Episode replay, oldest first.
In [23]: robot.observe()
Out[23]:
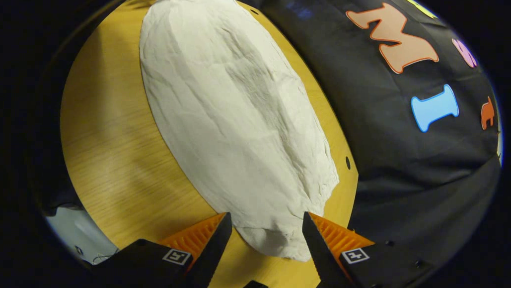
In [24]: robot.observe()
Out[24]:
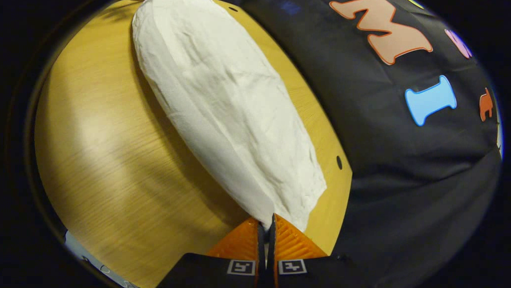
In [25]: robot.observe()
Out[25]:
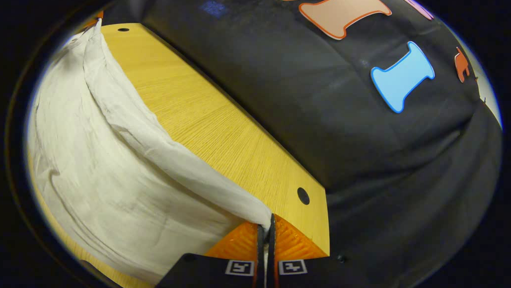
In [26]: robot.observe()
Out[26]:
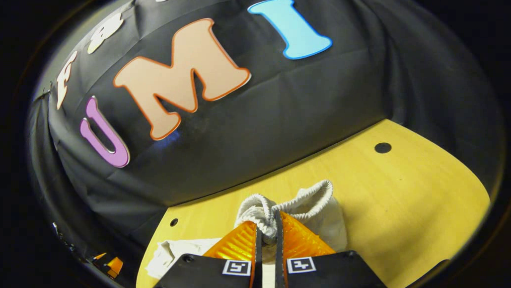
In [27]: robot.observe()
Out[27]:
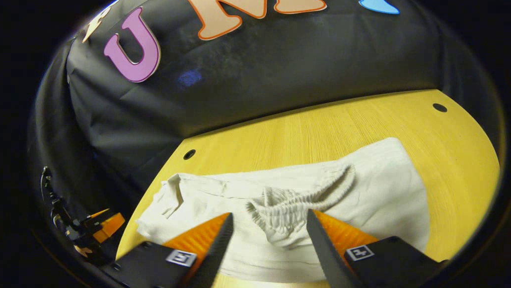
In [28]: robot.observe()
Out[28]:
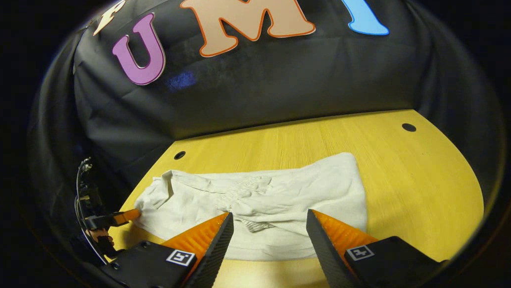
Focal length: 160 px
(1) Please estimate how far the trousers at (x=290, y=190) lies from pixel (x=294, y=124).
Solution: 37.2 cm
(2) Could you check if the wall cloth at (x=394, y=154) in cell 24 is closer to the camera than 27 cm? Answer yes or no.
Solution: no
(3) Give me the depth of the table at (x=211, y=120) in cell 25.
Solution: 33.1 cm
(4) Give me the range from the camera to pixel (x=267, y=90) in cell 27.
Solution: 45.6 cm
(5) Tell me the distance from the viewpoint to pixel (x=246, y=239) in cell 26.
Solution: 9.0 cm
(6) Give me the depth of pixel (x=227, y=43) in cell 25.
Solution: 34.9 cm
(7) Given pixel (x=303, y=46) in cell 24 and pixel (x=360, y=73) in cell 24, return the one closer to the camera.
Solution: pixel (x=360, y=73) in cell 24
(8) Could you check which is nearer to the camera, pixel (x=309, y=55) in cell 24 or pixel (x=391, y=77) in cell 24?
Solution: pixel (x=391, y=77) in cell 24
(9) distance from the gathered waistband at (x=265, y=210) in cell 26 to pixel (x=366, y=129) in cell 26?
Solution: 57.9 cm
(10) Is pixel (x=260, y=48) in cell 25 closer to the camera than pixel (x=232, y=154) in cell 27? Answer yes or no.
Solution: yes
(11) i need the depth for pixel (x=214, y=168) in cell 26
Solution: 54.3 cm
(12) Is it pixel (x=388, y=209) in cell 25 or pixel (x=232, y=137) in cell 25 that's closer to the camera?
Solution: pixel (x=232, y=137) in cell 25
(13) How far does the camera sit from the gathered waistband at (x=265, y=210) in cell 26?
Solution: 13.5 cm
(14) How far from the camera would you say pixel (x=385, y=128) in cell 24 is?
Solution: 48.9 cm
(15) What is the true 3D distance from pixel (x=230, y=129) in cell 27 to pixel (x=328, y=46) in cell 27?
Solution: 45.7 cm
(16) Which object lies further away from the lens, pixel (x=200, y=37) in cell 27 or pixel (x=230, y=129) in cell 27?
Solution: pixel (x=230, y=129) in cell 27
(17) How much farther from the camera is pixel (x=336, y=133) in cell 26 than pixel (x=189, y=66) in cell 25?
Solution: 10.2 cm
